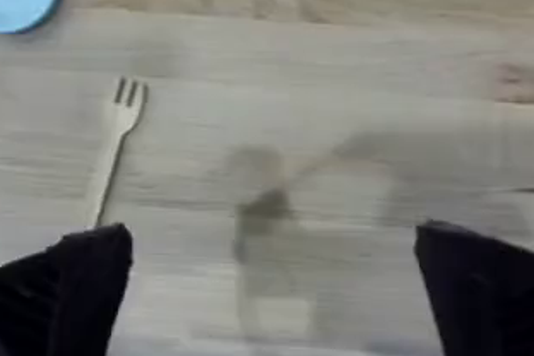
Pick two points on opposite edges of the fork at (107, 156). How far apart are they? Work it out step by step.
True size ≈ 10.2 cm
Edges: (87, 217), (133, 79)
Size in the image = √((133 - 87)² + (217 - 79)²) = 145 px
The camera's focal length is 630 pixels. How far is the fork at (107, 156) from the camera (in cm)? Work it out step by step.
Distance from the camera = focal length · true size / size in the image = 630 · 10.2 / 145 = 44.3 cm
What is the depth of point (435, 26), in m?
0.427
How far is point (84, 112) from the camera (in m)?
0.442
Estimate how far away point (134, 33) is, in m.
0.439
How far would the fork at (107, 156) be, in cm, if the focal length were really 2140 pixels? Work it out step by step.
Distance from the camera = focal length · true size / size in the image = 2140 · 10.2 / 145 = 150.5 cm
